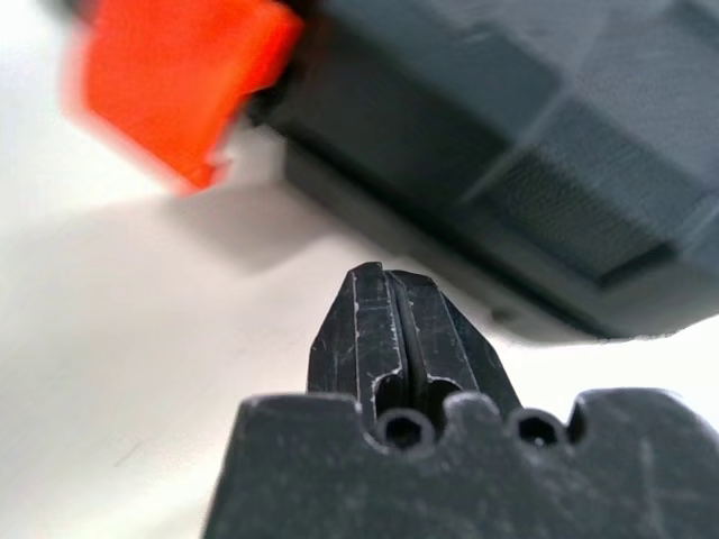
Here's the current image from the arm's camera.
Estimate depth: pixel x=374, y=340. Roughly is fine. ~7 centimetres.
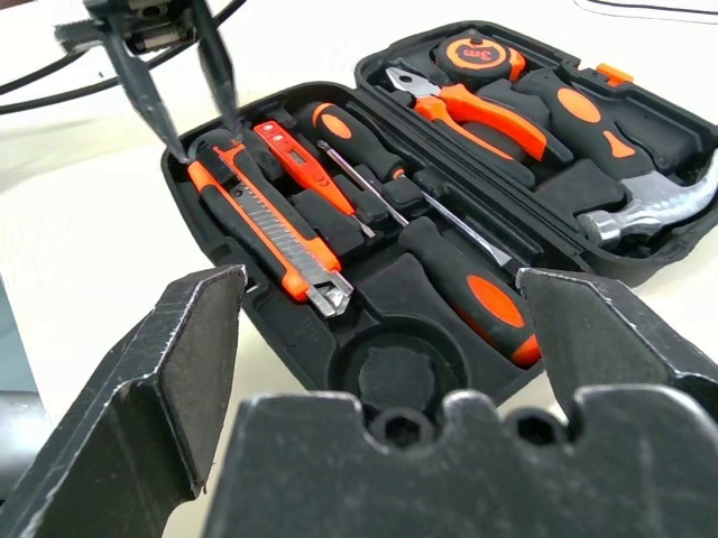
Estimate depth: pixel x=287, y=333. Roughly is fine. ~20 centimetres.
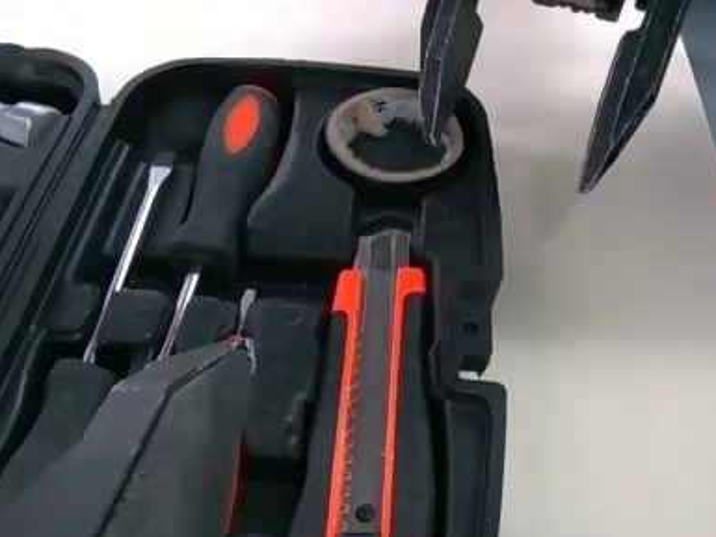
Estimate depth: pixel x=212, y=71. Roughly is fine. ~29 centimetres.
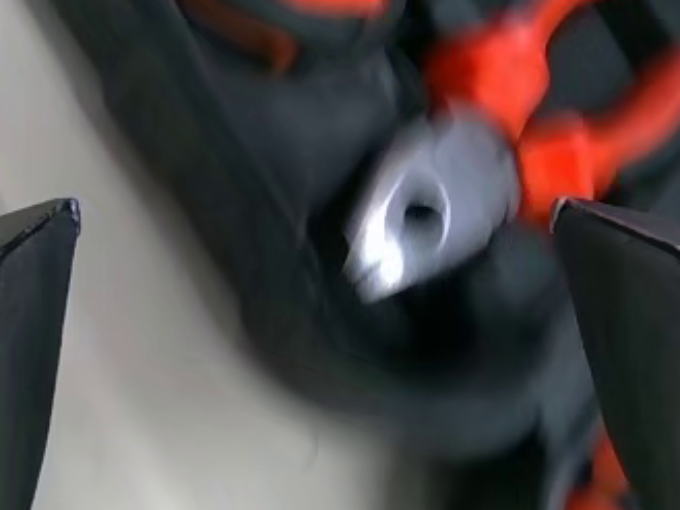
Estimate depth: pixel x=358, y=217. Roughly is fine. ~13 centimetres.
